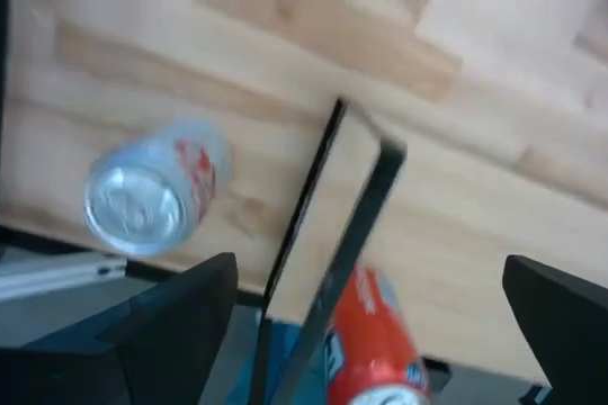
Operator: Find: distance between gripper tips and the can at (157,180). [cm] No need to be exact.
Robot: 14 centimeters.
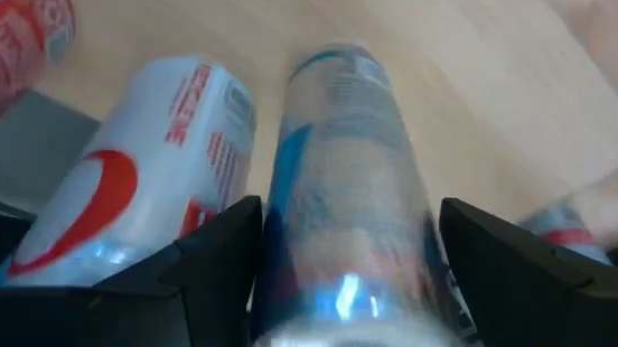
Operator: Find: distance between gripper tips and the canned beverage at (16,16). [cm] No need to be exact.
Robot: 13 centimeters.
